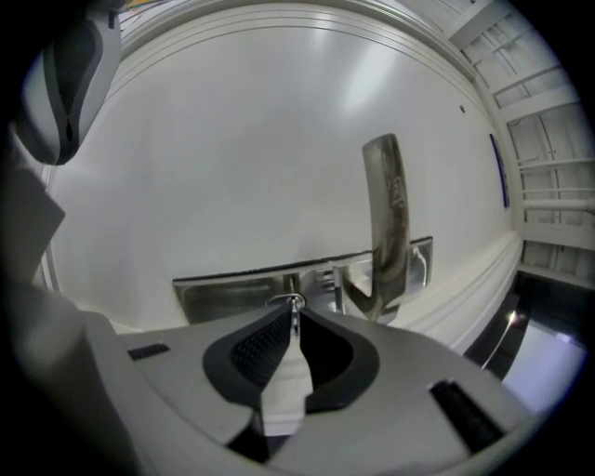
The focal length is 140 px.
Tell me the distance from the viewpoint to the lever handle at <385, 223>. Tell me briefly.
The range from the camera to the lever handle at <385, 223> is 72 mm.

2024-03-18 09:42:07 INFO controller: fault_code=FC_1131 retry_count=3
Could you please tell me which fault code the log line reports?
FC_1131

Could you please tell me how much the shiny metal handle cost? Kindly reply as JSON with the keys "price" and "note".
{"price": null, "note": "The price can't be told from the photo."}

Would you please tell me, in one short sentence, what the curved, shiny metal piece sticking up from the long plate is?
It is a lever handle.

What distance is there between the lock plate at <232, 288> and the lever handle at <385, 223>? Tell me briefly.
The lock plate at <232, 288> and the lever handle at <385, 223> are 130 mm apart.

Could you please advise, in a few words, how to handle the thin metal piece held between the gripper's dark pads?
Grip firmly, avoid bending it.

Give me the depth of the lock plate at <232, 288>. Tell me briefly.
From the viewpoint of this photo, the lock plate at <232, 288> is 117 mm away.

